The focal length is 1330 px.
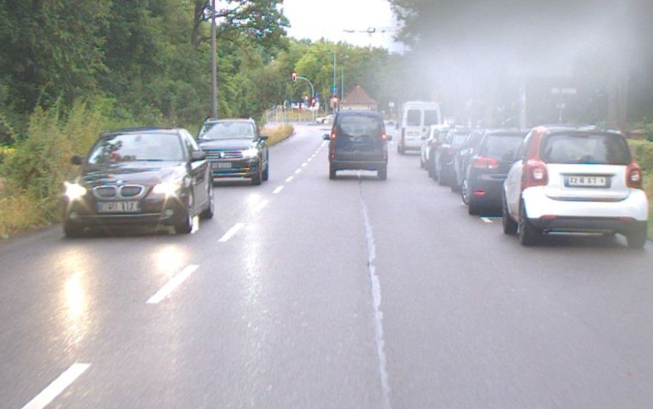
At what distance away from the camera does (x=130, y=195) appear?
1884 centimetres

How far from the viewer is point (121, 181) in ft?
62.1

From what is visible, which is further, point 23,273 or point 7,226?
point 7,226

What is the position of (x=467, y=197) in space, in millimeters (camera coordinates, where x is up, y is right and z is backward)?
(126, 2821, -26594)

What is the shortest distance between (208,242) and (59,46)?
1127 inches

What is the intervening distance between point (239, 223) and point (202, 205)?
61cm

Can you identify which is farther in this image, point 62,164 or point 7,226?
point 62,164

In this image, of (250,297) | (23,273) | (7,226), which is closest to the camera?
(250,297)

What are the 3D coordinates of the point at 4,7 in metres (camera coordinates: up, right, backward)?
(5.64, -9.68, -40.22)

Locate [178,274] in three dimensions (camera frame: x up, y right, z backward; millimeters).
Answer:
(-667, -1503, -13653)

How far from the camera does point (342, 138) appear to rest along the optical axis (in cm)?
3599

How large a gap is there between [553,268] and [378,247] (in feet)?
9.60

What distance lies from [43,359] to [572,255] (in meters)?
8.62

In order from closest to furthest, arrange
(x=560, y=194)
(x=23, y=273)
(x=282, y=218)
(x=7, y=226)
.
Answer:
(x=23, y=273)
(x=560, y=194)
(x=7, y=226)
(x=282, y=218)

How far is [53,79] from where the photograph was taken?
153ft

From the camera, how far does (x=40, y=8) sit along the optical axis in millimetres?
41351

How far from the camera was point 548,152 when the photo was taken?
17373 mm

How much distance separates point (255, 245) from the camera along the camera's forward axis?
1660 cm

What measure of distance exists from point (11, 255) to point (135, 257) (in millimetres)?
1723

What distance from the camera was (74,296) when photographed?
12102 mm

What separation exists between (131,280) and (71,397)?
583 centimetres

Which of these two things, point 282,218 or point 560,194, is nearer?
point 560,194

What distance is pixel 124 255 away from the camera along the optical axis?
15719 millimetres
